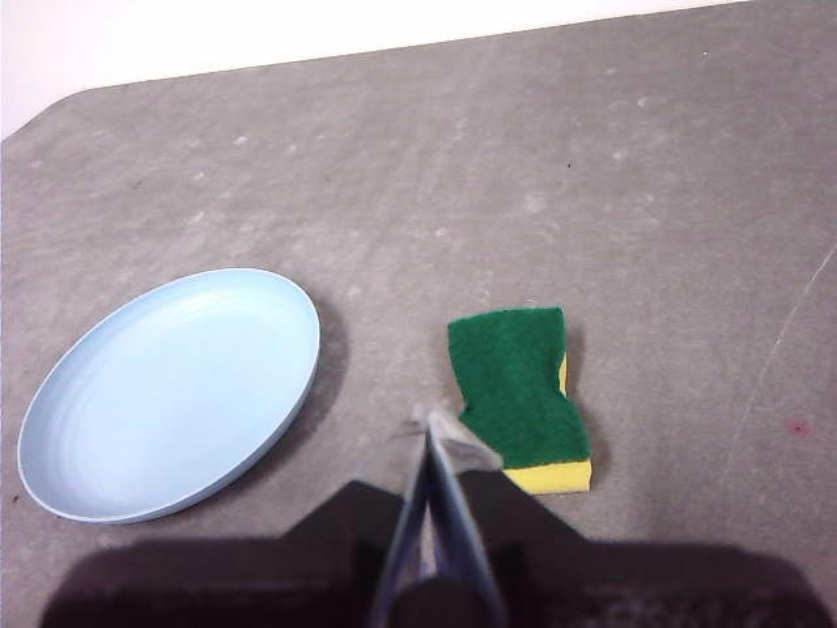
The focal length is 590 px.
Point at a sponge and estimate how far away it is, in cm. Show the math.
Pixel: (506, 352)
Endpoints: (500, 310), (537, 492)
Apparent size = √((537 - 500)² + (492 - 310)²) = 186 px
Actual size ≈ 10.2 cm
Distance from the camera = focal length × actual size / apparent size = 590 × 10.2 / 186 = 32.4 cm
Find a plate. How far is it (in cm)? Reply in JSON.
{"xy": [175, 393], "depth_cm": 40.2}
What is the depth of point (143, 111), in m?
0.798
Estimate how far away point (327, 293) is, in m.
0.447
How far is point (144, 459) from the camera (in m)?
0.367
